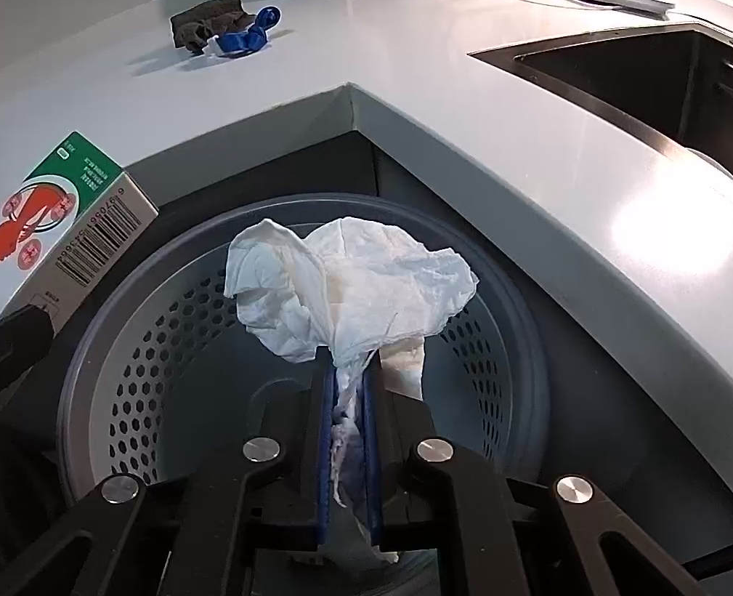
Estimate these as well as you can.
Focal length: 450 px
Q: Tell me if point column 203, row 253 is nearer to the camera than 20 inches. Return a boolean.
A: true
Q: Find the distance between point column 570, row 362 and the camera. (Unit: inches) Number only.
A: 7.9
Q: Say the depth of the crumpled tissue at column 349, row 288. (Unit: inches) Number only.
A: 4.7
